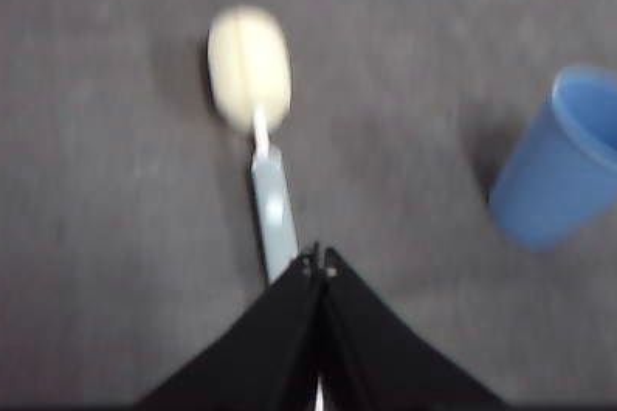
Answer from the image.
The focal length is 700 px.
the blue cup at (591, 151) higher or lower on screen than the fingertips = higher
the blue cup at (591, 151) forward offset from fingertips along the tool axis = 26.0 cm
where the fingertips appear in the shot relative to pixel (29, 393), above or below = above
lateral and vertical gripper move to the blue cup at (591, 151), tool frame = right by 15.6 cm / down by 8.2 cm
